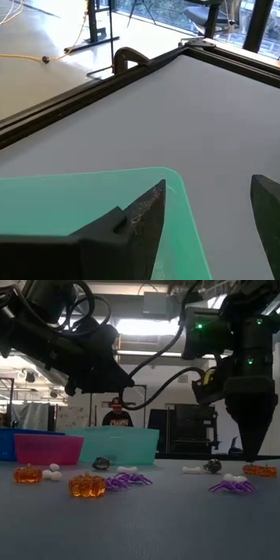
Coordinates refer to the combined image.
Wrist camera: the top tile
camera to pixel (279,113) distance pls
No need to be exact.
about 16 in
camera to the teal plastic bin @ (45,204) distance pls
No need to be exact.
about 9 in
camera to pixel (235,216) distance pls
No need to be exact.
about 10 in
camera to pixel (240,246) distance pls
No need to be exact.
about 9 in
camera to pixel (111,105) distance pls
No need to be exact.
about 16 in
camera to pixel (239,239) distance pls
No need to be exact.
about 9 in
